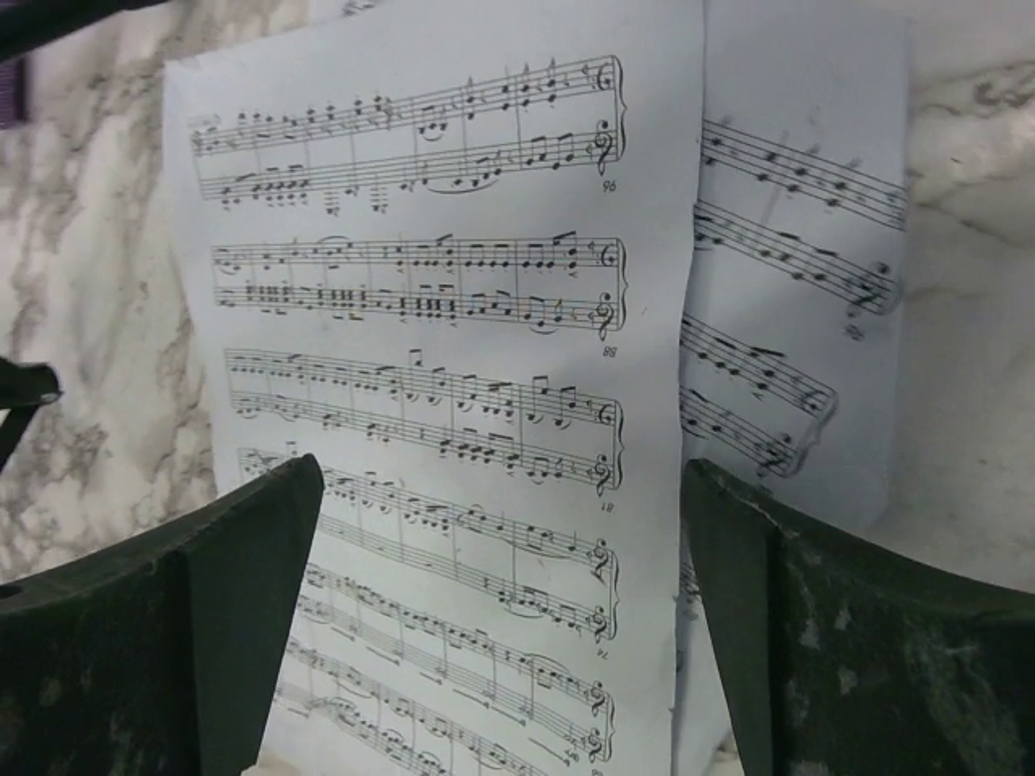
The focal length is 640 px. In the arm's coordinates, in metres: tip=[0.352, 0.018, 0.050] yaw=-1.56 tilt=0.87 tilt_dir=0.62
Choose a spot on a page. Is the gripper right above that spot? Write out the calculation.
Page: pixel (432, 198)
Spot straight below the gripper: (572, 441)
Offset right in the image ≈ -0.045 m
Offset up in the image ≈ 0.069 m
Image right, in the arm's axes = (cos(yaw), sin(yaw)) = (cos(-1.56), sin(-1.56)) = (0.011, -1.000)
Image up, in the arm's axes = (-sin(yaw), cos(yaw)) = (1.000, 0.011)
Move = offset right · image right + offset up · image up = -0.045 · (0.011, -1.000) + 0.069 · (1.000, 0.011) = (0.069, 0.046) m
New position = tip + move = (0.352, 0.018) + (0.069, 0.046) = (0.421, 0.064) m
Distance to move = √(0.069² + 0.046²) = 0.083 m
Lined up (within 0.02 m)? 0.083 ≥ 0.02, so no
